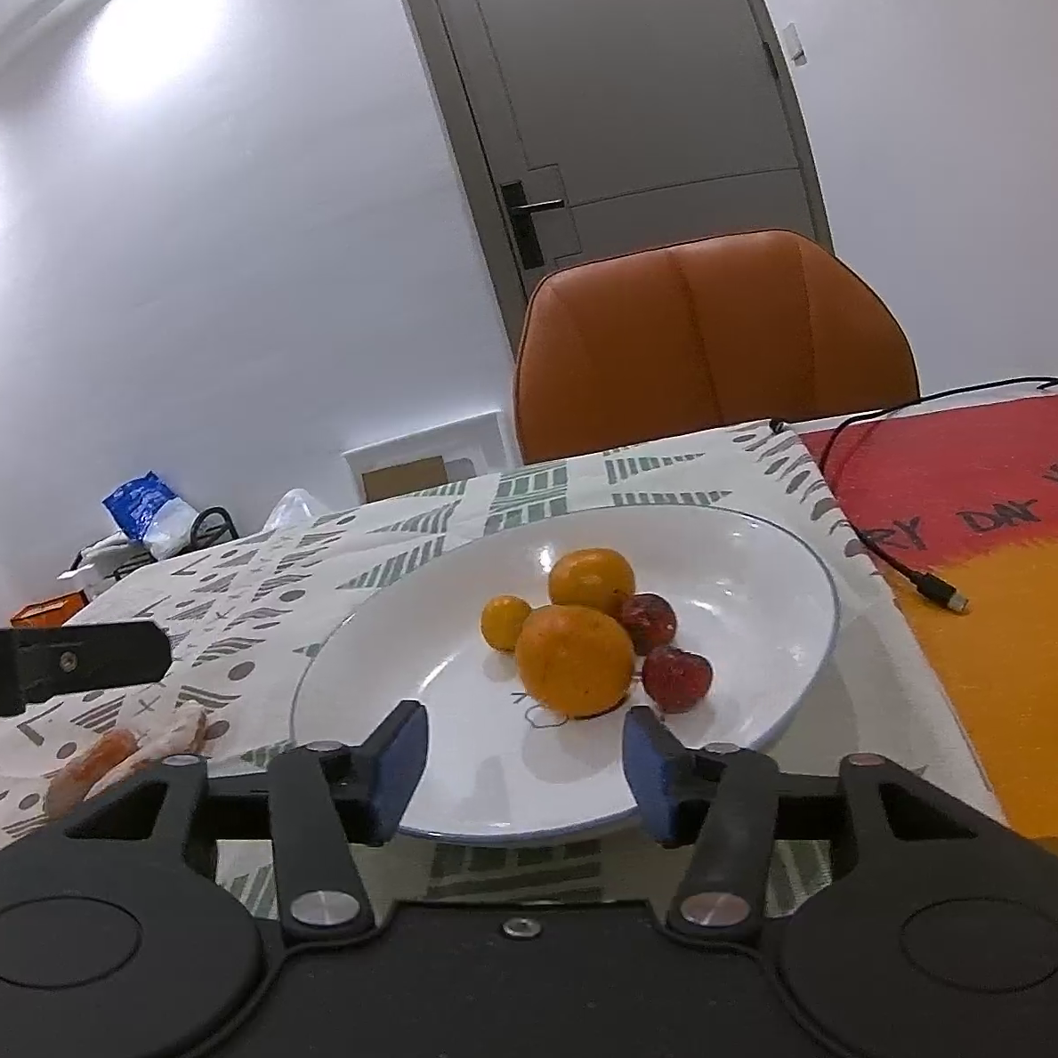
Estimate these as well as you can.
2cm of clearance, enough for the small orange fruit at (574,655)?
No.
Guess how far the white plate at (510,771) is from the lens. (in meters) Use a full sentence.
The estimated depth of the white plate at (510,771) from the camera is 0.23m.
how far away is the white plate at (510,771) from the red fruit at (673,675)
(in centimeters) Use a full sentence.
A string stretched from the red fruit at (673,675) to the white plate at (510,771) would measure 7cm.
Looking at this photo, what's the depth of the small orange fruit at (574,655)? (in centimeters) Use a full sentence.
The small orange fruit at (574,655) has a depth from the camera of 23cm.
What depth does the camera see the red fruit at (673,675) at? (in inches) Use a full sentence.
The z-distance from the camera to the red fruit at (673,675) is 9in.
